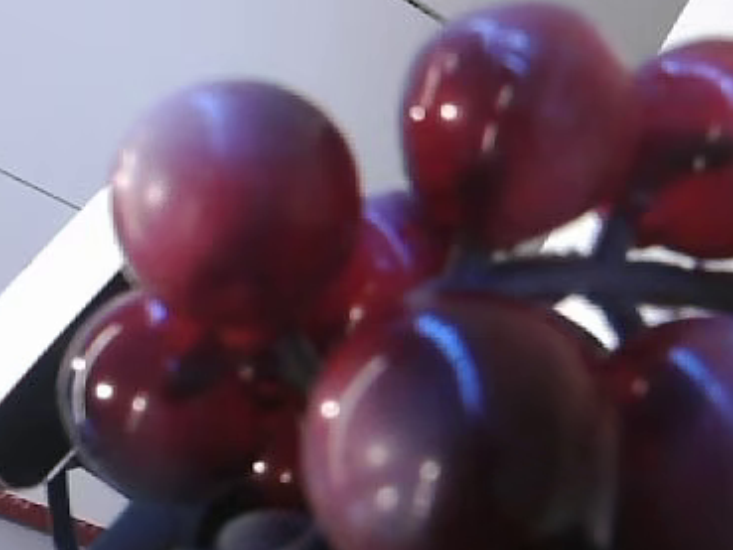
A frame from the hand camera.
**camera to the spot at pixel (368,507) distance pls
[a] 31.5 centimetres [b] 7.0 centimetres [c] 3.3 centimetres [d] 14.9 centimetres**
b

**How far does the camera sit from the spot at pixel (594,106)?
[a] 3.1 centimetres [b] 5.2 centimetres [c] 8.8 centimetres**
c

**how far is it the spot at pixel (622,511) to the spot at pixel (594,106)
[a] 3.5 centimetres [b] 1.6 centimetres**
a

